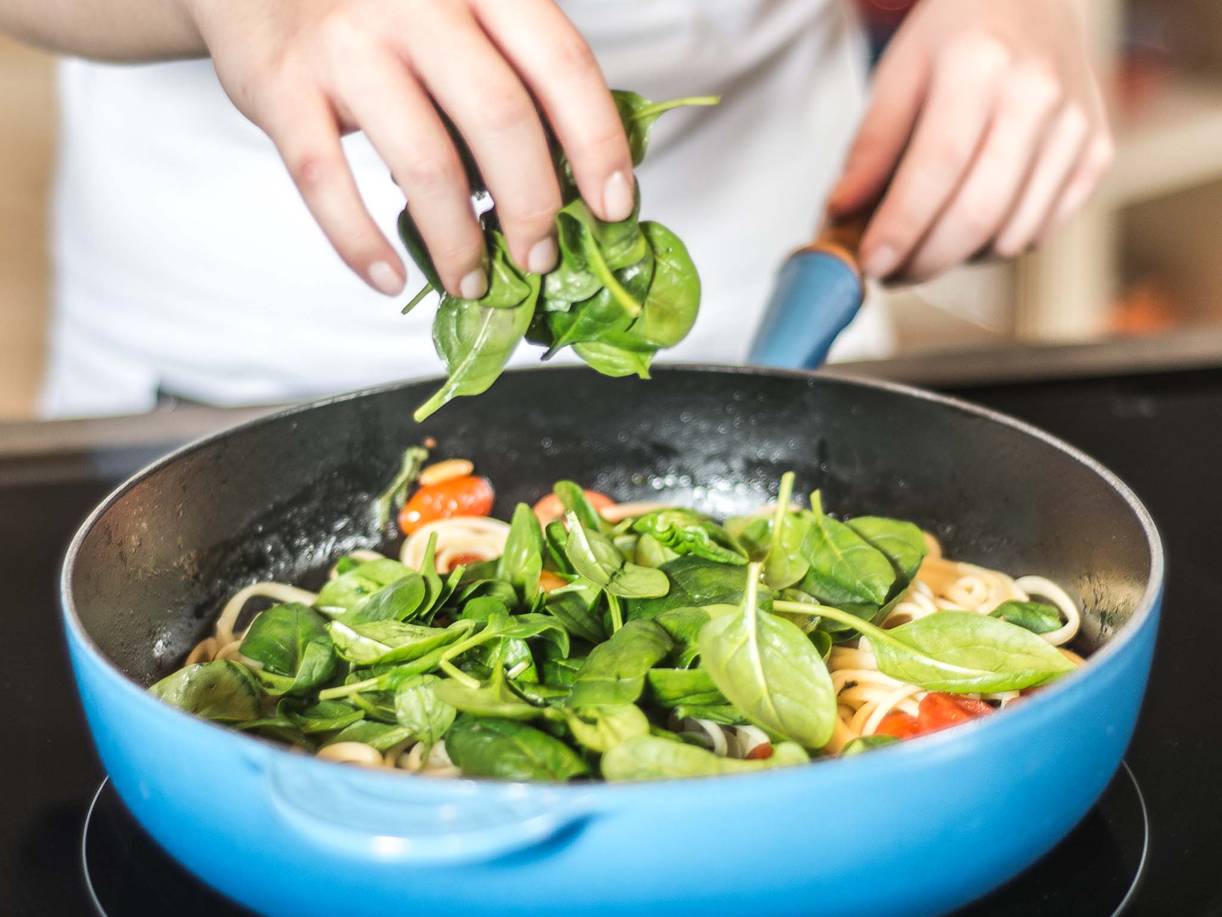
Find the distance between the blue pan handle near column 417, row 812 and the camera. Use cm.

35.2 centimetres.

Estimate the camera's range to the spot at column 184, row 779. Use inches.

15.0 inches.

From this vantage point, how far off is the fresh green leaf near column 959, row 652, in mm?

453 millimetres.

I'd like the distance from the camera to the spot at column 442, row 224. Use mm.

445 millimetres.

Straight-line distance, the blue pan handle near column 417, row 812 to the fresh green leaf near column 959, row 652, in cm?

16.0 centimetres.

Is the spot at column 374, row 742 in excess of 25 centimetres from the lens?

Yes.

